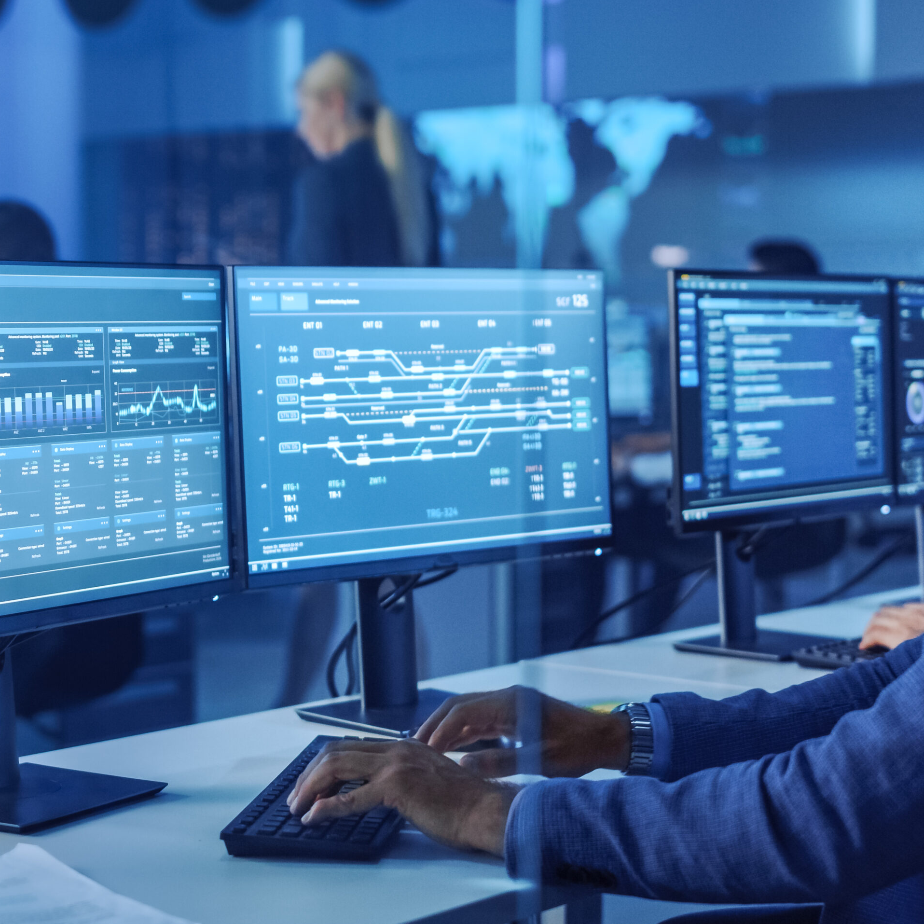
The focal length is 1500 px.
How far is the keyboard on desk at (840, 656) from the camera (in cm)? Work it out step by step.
Opposite edges: (796, 662), (882, 647)
Actual span: about 11.6 cm
Span in pixels = sqrt((882 - 796)^2 + (662 - 647)^2) = 87 px
Depth = focal length * actual span / span in pixels = 1500 * 11.6 / 87 = 200.0 cm
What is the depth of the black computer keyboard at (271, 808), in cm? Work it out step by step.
Opposite edges: (228, 824), (402, 824)
Actual span: about 14.4 cm
Span in pixels = 402 - 228 = 174 px
Depth = focal length * actual span / span in pixels = 1500 * 14.4 / 174 = 124.1 cm
